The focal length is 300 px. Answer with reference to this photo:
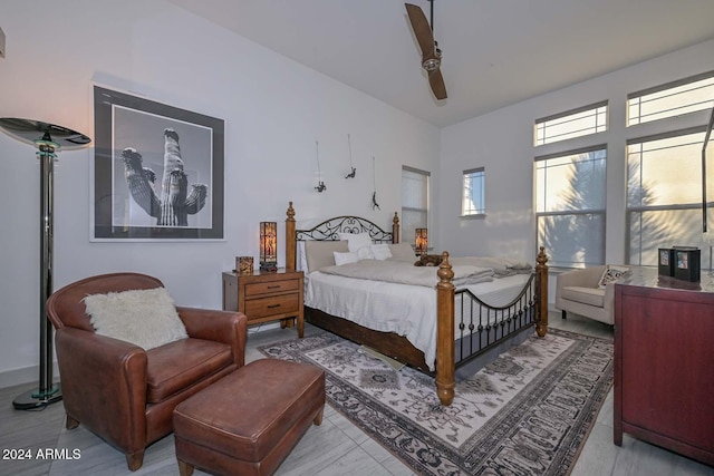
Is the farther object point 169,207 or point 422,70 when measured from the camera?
point 422,70

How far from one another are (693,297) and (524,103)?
4474 millimetres

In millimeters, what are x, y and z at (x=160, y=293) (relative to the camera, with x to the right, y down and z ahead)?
(-1428, 405, 2145)

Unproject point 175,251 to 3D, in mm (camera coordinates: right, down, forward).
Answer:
(-1810, 134, 2951)

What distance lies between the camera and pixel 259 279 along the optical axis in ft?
9.89

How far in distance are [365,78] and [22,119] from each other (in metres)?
3.65

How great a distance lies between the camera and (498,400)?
207cm

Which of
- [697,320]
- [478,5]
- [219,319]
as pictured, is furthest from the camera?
[478,5]

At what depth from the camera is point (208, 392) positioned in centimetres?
146

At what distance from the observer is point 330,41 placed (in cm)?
345

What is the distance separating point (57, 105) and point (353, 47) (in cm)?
290

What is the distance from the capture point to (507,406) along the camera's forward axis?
2.00 m

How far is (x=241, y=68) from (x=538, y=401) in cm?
426

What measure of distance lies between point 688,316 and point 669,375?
31 cm

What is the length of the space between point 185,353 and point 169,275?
1.45 metres

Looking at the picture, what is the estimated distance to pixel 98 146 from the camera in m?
2.52

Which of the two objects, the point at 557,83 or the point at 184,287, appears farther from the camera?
the point at 557,83

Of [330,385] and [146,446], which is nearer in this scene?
[146,446]

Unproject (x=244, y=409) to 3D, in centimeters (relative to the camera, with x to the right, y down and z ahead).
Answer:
(-50, 77, 133)

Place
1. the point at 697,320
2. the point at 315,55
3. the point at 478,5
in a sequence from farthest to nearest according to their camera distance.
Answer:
the point at 315,55
the point at 478,5
the point at 697,320

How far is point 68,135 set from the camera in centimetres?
205

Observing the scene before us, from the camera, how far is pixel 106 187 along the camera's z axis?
255cm

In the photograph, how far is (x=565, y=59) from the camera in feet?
12.3
